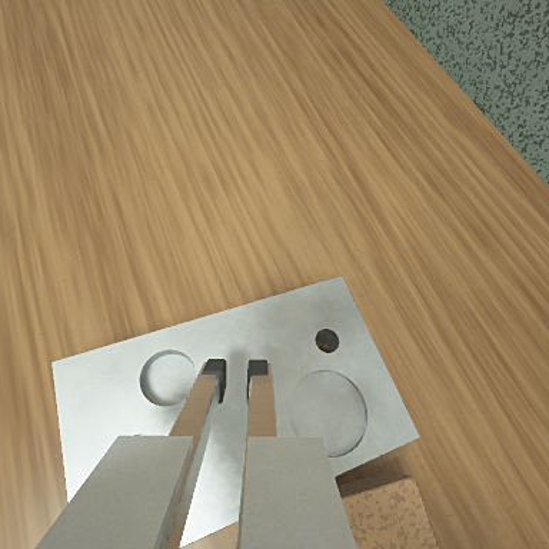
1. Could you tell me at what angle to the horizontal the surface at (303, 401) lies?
0 deg
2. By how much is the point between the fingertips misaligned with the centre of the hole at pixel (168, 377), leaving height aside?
3.8 centimeters
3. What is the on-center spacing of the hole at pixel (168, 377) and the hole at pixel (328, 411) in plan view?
9.6 centimeters
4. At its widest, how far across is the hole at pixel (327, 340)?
1.6 centimeters
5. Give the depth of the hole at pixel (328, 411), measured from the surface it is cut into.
0.4 centimeters
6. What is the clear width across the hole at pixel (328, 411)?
4.8 centimeters
